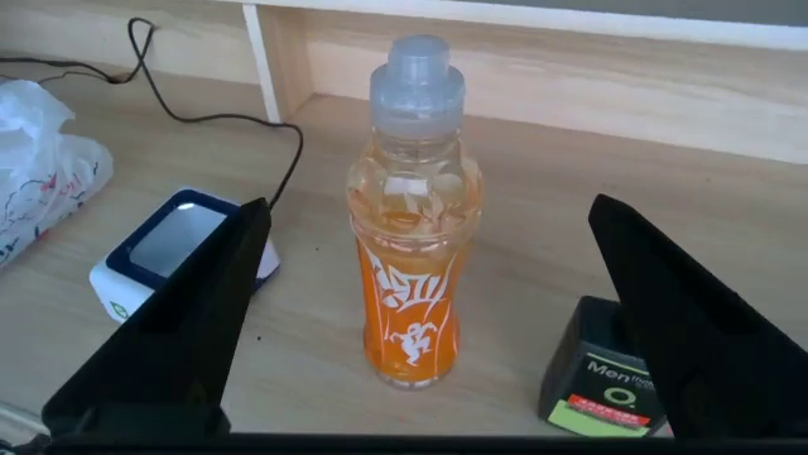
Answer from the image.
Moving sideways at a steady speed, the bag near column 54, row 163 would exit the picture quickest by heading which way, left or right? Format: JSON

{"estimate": "left"}

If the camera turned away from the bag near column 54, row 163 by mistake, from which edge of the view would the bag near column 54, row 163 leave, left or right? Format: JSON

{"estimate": "left"}

